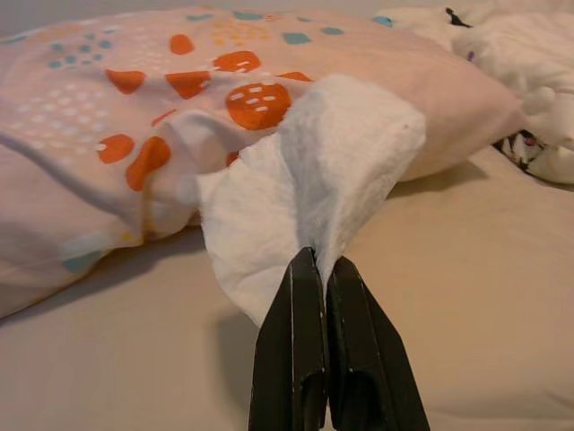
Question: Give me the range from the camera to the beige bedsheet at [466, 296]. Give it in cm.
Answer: 28.4

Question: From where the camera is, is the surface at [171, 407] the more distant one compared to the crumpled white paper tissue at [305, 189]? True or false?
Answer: True

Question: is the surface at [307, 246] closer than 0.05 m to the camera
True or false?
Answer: False

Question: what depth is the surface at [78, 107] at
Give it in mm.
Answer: 261

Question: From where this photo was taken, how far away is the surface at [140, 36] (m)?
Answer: 0.309

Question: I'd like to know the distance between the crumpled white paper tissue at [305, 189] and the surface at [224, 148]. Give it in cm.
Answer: 15.3

